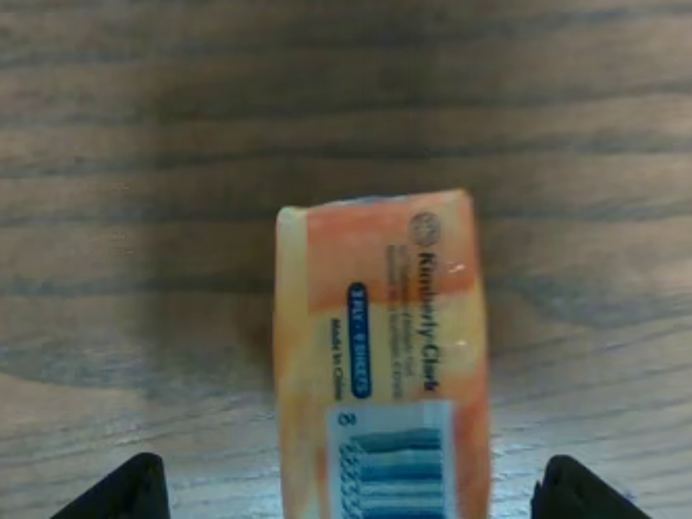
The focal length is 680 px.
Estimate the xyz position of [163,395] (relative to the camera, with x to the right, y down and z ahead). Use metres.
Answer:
(-0.037, 0.028, 0.137)

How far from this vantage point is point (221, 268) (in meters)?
0.137

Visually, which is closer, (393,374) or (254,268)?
(393,374)

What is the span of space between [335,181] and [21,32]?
0.230 feet

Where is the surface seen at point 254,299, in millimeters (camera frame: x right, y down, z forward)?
(-19, 8, 137)

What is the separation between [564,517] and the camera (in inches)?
3.27

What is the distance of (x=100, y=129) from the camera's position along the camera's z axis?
0.136 metres

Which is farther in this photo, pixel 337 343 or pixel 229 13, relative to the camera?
pixel 229 13

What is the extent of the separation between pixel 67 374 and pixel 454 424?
87 millimetres

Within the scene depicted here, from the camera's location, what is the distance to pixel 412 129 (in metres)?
0.136

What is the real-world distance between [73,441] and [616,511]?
106 millimetres

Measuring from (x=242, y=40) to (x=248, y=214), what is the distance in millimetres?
35

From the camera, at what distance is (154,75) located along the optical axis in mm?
135

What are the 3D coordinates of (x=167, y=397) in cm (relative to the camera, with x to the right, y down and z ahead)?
(-3.6, 2.8, 13.7)

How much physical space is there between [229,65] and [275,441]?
0.252ft

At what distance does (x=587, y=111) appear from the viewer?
13.7 cm

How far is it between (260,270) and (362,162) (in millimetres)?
30

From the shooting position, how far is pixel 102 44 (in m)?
0.135

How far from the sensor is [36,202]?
0.136 m

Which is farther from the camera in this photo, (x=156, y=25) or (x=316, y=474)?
(x=156, y=25)

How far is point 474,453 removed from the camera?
0.087 m
